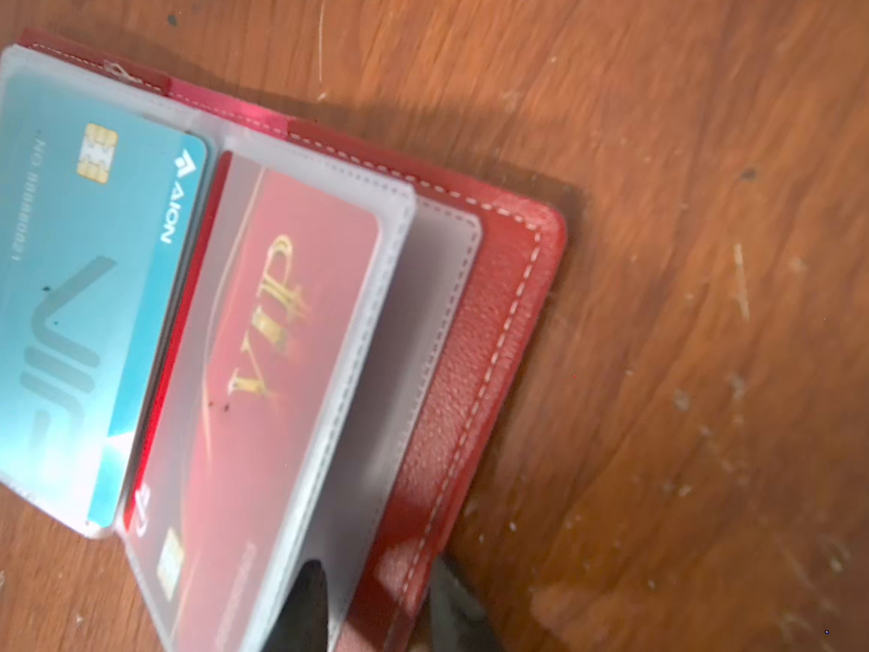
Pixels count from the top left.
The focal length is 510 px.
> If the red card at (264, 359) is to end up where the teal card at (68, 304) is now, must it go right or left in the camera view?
left
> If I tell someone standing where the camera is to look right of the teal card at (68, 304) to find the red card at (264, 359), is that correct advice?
yes
